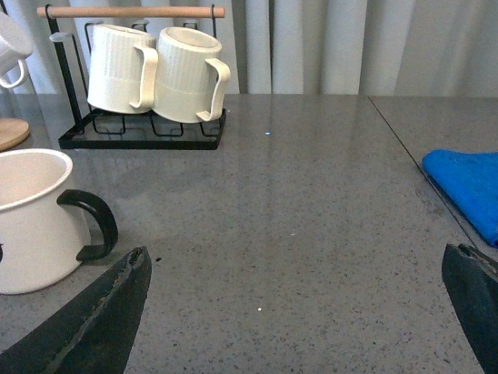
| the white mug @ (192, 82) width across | 9 cm |
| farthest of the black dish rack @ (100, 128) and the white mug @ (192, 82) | the black dish rack |
